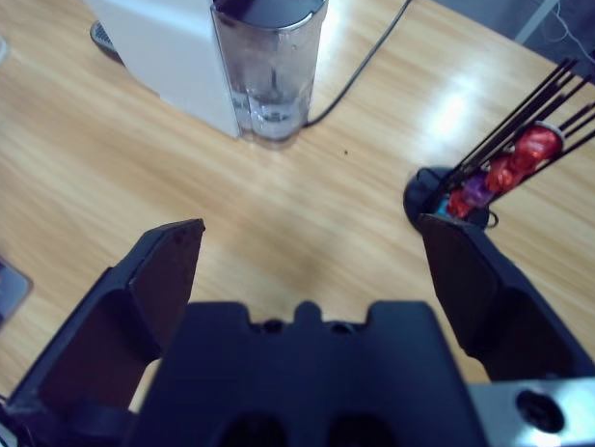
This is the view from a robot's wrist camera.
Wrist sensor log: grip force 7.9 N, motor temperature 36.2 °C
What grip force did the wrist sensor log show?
7.9 N
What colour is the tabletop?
The tabletop is a light brown wood colour.
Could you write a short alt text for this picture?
An open dark gripper reaches over a wooden table with a clear container and a holder of shiny wrapped items and thin dark rods.
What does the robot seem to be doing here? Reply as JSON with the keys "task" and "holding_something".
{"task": "hovering over a table with its gripper open, perhaps about to pick something up", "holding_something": false}
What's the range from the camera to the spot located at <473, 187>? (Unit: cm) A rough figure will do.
27
